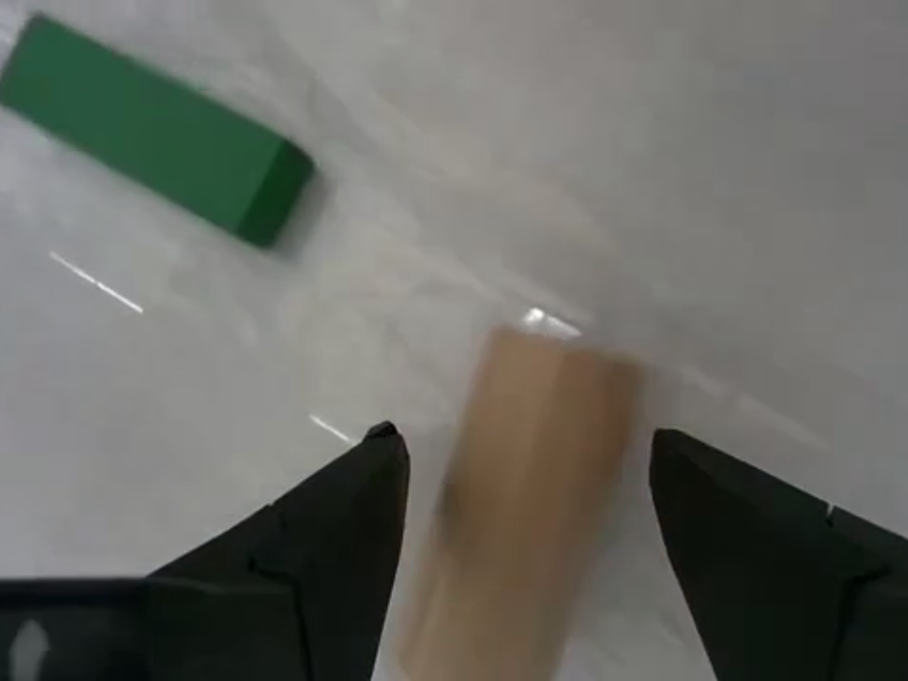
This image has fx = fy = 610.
What's the biggest dimension of the green bar at column 156, row 129?
Answer:
3.1 in, roughly.
depth from camera for the tan cylinder at column 519, row 494
Answer:
4.7 in from the camera.
Let's figure out how wide the green bar at column 156, row 129 is.
Answer:
About 1.0 in across.
